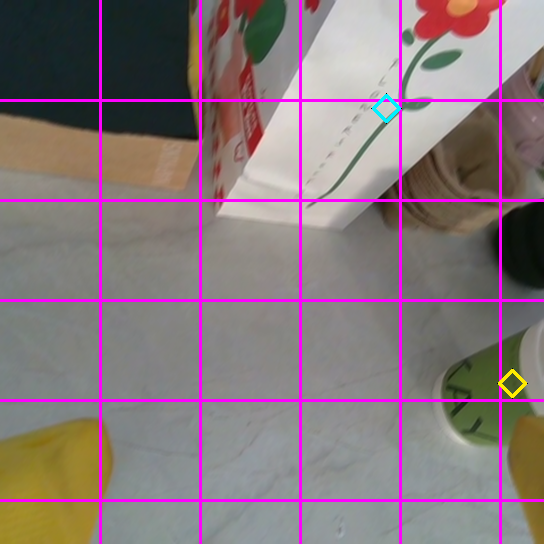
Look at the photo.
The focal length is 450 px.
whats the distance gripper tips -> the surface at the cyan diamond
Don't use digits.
twenty centimetres
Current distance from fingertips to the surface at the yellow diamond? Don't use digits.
twenty-three centimetres
